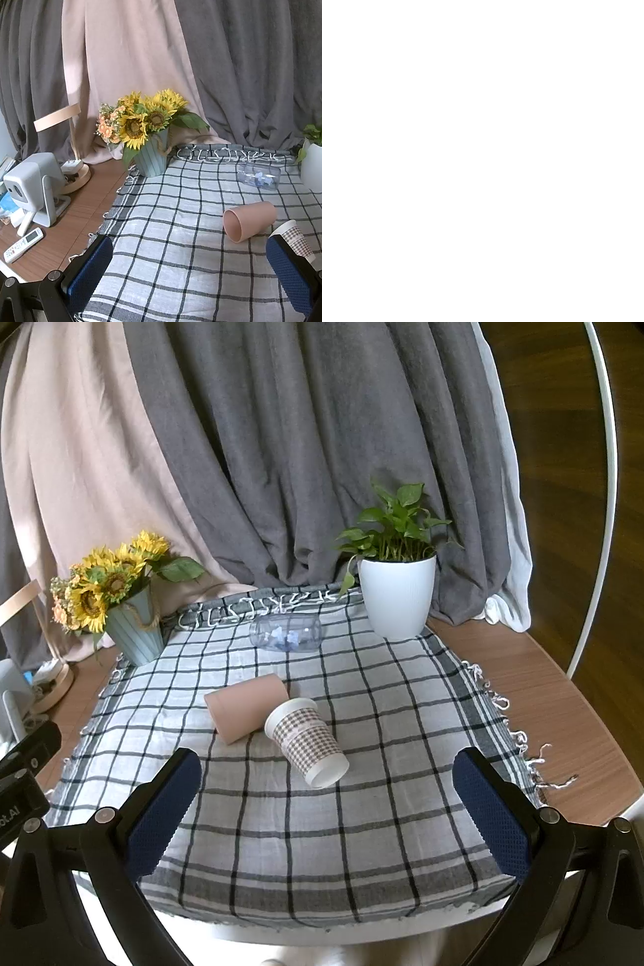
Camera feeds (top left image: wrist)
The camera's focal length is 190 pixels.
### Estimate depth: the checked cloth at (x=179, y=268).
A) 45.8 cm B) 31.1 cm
B) 31.1 cm

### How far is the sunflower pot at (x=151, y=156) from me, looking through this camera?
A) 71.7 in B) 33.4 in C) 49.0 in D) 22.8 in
D) 22.8 in

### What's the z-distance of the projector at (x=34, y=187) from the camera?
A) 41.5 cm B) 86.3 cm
A) 41.5 cm

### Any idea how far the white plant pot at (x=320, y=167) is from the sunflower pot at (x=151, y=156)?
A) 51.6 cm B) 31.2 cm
A) 51.6 cm

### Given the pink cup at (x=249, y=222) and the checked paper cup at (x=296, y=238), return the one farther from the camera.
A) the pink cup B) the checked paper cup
A) the pink cup

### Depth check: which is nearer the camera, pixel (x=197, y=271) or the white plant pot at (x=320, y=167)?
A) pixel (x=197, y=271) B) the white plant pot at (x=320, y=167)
A) pixel (x=197, y=271)

